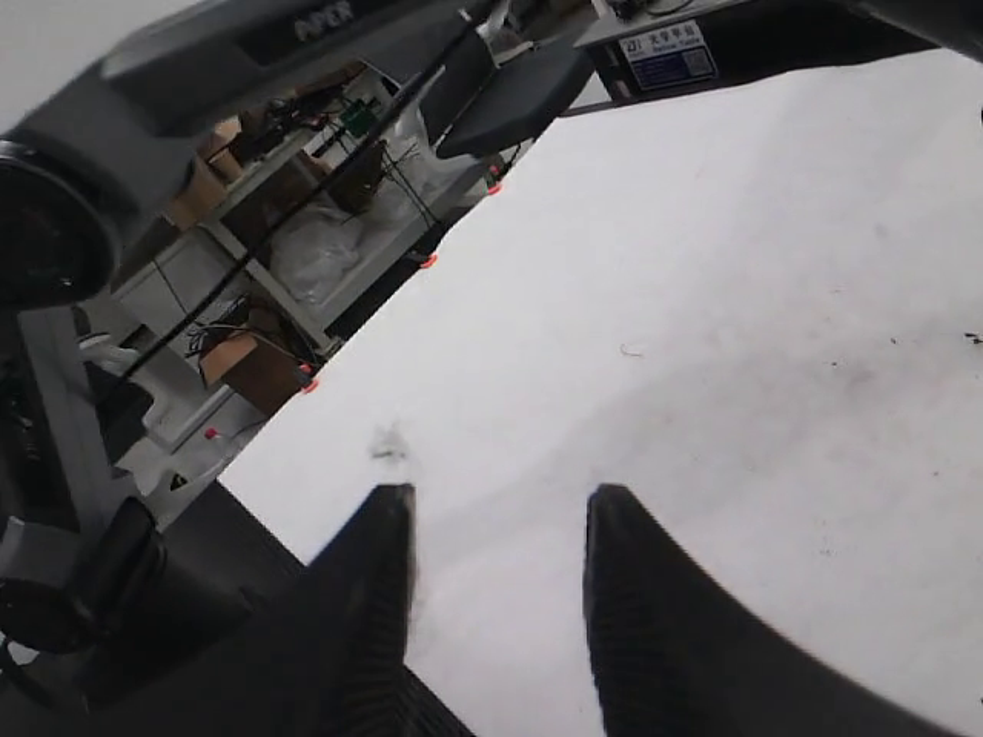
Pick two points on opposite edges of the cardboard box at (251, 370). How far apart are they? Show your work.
Physical size ≈ 19.5 cm
Endpoints: (239, 394), (266, 342)
Size in the image = √((266 - 239)² + (394 - 342)²) = 59 px
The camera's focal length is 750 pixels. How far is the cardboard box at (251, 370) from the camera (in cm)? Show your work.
Distance from the camera = focal length × physical size / size in the image = 750 × 19.5 / 59 = 247.9 cm
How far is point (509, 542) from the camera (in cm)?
46.3
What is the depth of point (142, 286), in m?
2.593
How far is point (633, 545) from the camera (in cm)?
9.4
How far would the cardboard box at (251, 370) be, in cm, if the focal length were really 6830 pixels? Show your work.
Distance from the camera = focal length × physical size / size in the image = 6830 × 19.5 / 59 = 2257.4 cm
